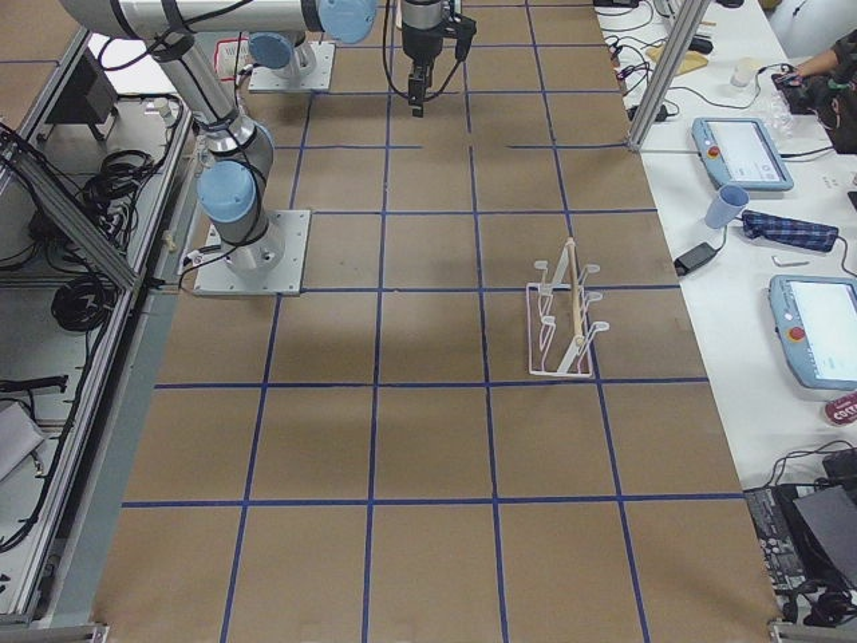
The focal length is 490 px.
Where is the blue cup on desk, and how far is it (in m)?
(731, 200), 1.312 m
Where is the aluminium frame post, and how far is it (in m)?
(688, 27), 1.097 m
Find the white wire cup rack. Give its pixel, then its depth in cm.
(560, 332), 111.8 cm
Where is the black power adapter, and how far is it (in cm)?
(705, 252), 129.9 cm
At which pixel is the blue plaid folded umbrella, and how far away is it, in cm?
(810, 236), 130.5 cm
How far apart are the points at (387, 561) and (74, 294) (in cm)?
176.8
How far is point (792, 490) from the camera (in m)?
0.96
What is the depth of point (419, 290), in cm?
117.9
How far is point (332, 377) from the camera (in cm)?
107.0
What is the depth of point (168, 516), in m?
0.93
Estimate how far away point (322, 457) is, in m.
0.99
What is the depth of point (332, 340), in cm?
111.6
